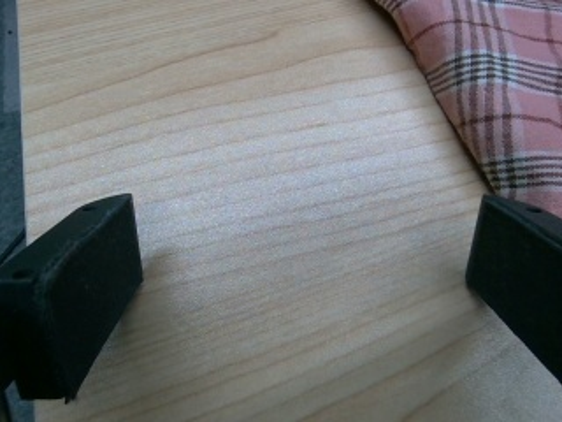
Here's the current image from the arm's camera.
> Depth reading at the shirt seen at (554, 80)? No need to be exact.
11 cm
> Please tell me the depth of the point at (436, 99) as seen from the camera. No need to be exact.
13 cm
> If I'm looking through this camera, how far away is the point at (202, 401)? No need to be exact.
9 cm
